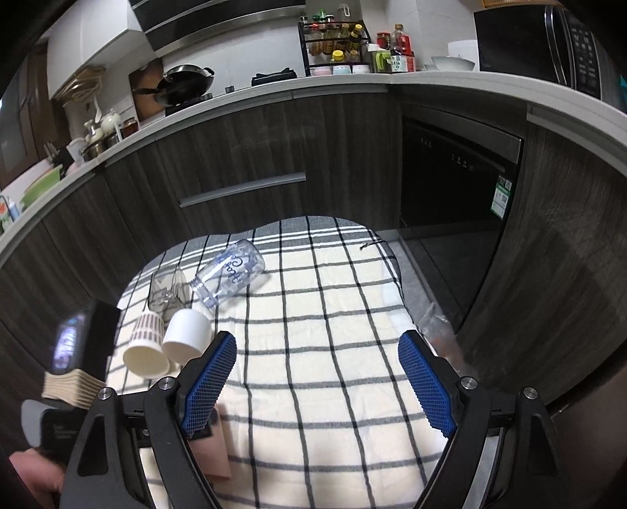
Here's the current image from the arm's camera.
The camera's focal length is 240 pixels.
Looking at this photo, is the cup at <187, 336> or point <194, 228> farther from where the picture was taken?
point <194, 228>
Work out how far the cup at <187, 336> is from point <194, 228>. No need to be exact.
94 centimetres
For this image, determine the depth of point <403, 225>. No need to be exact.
104 centimetres
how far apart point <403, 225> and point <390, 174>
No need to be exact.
24 centimetres
